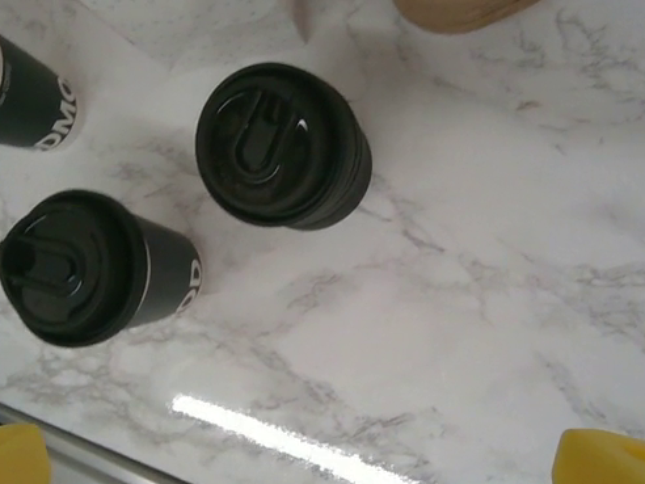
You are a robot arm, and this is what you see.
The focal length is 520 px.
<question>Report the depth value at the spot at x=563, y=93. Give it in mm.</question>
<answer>Roughly 332 millimeters.</answer>
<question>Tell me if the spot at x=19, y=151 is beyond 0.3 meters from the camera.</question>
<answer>Yes.</answer>
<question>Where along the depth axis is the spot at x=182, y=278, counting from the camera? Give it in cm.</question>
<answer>Roughly 33 centimeters.</answer>
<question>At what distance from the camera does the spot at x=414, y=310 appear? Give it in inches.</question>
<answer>Roughly 13 inches.</answer>
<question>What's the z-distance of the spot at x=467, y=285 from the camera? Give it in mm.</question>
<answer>Roughly 335 millimeters.</answer>
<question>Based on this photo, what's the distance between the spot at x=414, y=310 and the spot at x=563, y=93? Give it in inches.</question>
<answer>Roughly 6 inches.</answer>
